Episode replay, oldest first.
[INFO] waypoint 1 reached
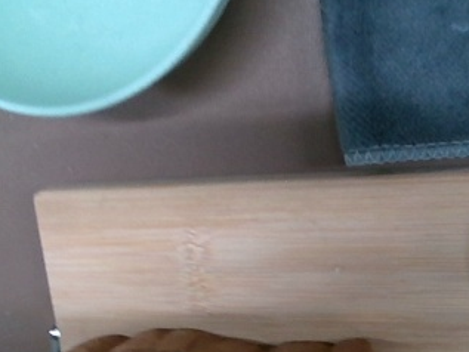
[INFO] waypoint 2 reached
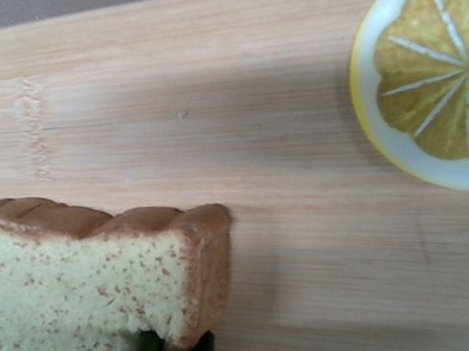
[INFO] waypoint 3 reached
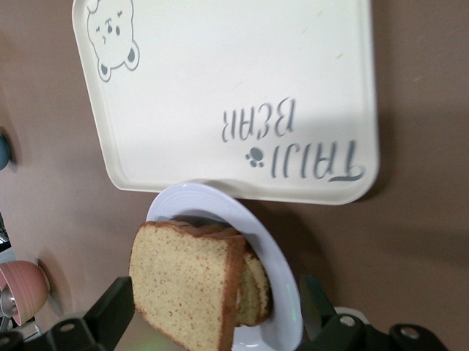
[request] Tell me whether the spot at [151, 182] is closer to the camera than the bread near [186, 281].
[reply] no
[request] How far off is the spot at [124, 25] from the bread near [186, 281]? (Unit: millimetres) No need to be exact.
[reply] 305 mm
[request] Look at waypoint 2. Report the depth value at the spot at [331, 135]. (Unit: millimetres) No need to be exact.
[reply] 132 mm
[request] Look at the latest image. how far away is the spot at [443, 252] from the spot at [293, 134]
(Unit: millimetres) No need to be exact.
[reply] 135 mm
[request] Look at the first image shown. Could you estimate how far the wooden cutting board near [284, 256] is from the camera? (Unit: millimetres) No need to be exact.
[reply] 217 mm
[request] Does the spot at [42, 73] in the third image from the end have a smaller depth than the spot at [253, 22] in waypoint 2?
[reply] no
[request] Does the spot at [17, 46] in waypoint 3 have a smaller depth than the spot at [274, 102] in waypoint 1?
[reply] no
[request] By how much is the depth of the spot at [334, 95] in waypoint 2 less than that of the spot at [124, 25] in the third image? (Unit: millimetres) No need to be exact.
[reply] 211 mm
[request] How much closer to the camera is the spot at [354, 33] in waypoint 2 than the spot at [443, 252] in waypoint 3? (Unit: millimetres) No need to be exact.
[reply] 65 mm
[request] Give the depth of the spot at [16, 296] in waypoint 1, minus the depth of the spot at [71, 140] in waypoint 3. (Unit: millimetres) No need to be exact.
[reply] -247 mm
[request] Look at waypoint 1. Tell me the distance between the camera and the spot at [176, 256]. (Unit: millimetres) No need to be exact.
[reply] 231 mm
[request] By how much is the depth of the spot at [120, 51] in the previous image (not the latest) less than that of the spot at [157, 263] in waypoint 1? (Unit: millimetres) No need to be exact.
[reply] 89 mm
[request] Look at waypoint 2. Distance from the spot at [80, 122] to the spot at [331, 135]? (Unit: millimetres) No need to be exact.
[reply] 82 mm
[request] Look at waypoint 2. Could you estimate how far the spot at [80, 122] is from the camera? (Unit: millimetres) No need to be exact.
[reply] 156 mm
